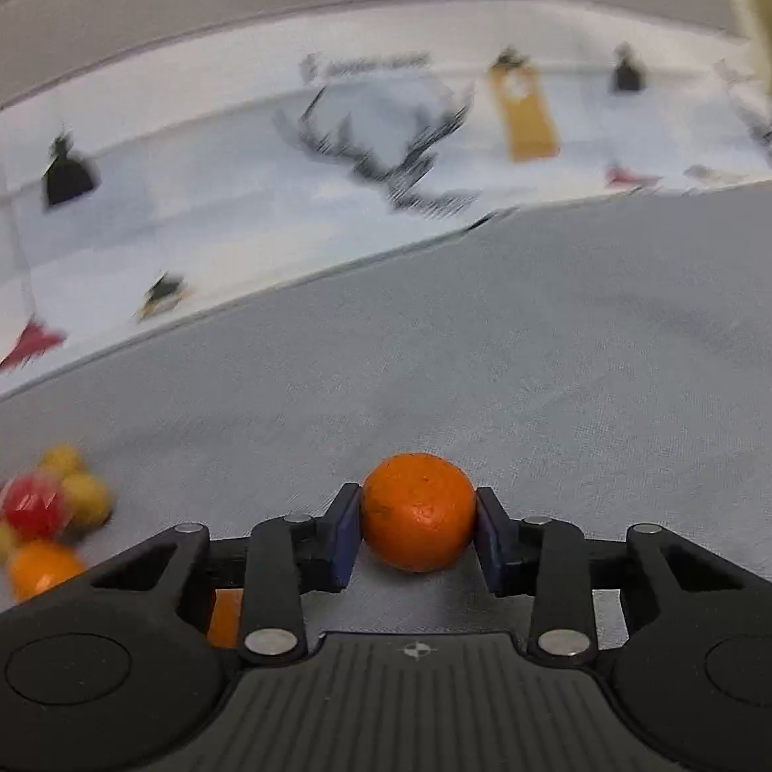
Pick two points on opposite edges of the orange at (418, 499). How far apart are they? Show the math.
Real size ≈ 3.3 cm
Edges: (418, 453), (418, 572)
Size in pixels = 572 − 453 = 119 px
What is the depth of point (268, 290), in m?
0.337
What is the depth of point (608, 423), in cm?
19.6
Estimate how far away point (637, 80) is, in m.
0.483
